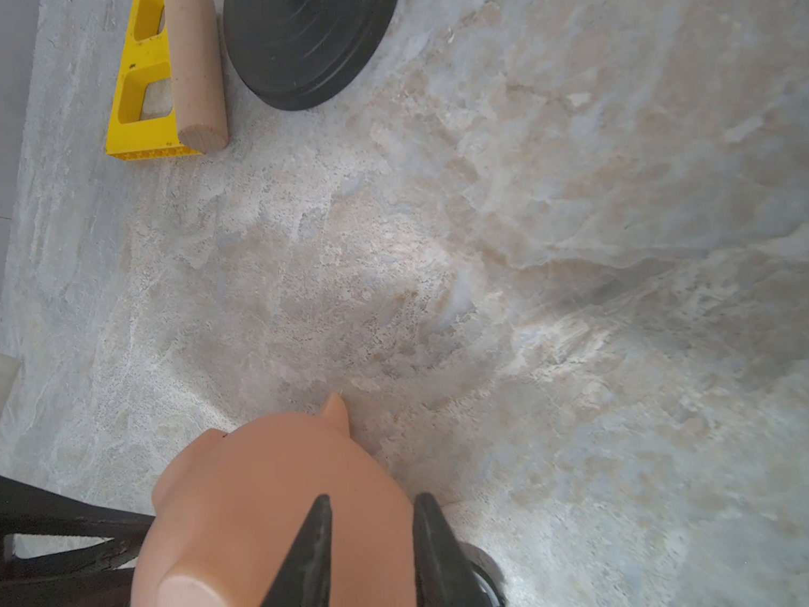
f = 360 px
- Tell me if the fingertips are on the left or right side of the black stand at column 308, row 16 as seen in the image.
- Right
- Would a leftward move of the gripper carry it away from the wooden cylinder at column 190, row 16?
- No
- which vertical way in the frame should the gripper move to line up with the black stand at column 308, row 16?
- Up
